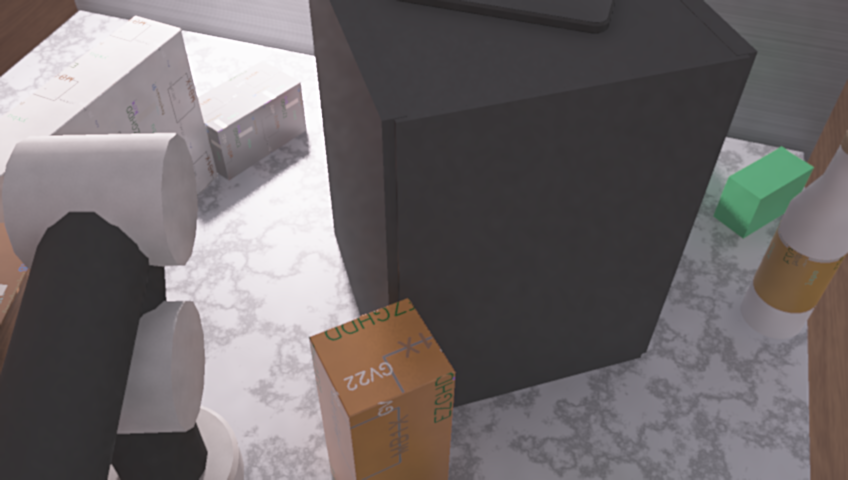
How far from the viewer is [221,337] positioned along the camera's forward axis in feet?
2.48

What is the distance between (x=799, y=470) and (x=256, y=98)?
0.66m

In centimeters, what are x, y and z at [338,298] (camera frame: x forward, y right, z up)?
(78.9, -8.6, -5.9)

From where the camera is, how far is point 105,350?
0.45 metres

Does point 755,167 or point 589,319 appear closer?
point 589,319

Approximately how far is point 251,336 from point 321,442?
0.449 ft

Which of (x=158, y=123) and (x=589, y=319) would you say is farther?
(x=158, y=123)

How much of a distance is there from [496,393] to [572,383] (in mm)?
73

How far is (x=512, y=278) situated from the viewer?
1.942 feet

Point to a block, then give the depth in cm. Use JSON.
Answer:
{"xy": [761, 191], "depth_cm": 81.5}

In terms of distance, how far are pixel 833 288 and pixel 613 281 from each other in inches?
60.28

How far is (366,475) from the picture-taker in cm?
54.0

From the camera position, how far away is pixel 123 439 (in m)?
0.53

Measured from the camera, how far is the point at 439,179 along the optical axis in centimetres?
49.4

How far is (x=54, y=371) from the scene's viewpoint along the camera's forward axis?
426mm

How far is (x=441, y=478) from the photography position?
1.976ft

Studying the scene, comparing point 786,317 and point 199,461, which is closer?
point 199,461

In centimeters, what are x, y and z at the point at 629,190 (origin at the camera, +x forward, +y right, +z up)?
(55.9, 14.7, 3.5)
